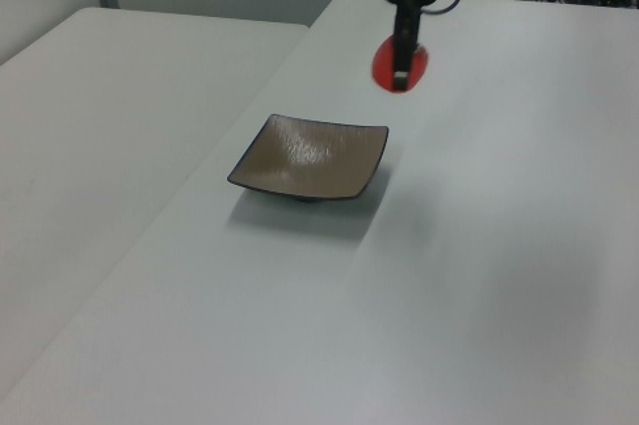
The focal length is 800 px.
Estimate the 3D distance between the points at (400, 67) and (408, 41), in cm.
4.2
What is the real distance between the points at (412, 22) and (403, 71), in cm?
7.0
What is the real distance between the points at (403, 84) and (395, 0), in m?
0.119
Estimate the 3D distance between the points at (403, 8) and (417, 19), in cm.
3.6
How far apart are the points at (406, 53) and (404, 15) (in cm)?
5.0
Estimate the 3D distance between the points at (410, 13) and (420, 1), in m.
0.020
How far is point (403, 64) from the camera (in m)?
1.069
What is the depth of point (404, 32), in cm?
103.6
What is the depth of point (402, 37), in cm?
104.0
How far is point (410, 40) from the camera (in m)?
1.039
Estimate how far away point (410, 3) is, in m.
1.040
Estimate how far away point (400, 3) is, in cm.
104.4
